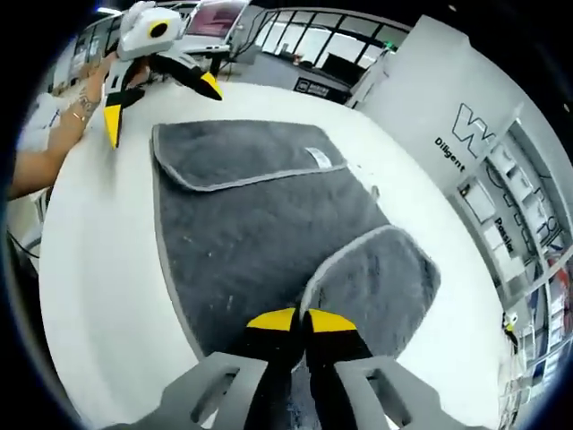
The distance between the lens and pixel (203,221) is 17.2 cm.
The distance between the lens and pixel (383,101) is 197.9 cm.
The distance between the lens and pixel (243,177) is 22.7 cm.
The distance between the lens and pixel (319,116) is 51.5 cm.
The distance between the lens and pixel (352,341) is 7.0 cm.
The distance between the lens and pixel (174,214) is 16.1 cm.
